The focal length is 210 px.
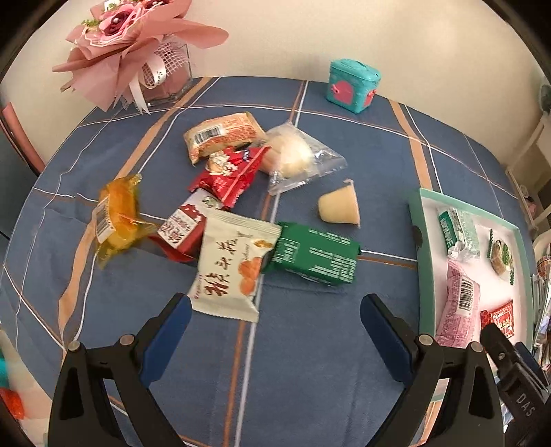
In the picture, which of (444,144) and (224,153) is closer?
(224,153)

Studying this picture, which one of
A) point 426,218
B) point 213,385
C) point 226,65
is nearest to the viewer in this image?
point 213,385

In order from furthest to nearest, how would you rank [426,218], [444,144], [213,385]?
[444,144] > [426,218] > [213,385]

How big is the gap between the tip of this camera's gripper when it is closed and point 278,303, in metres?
0.048

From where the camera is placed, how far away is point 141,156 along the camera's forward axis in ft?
0.829

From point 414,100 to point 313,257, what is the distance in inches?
18.54

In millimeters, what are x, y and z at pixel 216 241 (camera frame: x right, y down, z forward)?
(-47, 4, 170)

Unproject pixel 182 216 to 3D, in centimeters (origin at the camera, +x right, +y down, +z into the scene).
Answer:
(-8.5, -1.8, 18.3)

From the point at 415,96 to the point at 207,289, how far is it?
1.788ft

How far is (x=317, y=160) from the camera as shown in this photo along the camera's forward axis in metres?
0.199

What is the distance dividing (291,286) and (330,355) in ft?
0.228

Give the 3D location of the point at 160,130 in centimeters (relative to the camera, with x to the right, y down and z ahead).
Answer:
(-18.5, -17.2, 27.8)

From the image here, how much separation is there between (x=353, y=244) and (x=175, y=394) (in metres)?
0.204

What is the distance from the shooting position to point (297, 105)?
0.993 ft

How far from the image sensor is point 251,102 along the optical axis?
0.305 metres

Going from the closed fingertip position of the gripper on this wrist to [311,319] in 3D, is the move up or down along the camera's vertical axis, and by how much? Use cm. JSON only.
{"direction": "down", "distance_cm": 3.5}

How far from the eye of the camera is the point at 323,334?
0.161 meters

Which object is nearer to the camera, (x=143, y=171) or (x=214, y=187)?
(x=214, y=187)

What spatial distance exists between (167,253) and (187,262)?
2.4 centimetres

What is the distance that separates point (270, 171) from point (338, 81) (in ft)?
0.779

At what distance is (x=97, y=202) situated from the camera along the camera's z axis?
21.6cm

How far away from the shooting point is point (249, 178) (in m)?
0.200

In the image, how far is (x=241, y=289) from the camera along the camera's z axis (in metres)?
0.156

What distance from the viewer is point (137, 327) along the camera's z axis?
15.5cm

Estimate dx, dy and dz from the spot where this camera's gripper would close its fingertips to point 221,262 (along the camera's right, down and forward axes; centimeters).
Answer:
(-4.2, -1.4, 3.3)

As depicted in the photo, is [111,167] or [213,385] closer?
[213,385]

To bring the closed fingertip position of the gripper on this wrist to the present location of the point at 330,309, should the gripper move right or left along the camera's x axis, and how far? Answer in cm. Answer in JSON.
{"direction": "right", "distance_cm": 4.8}
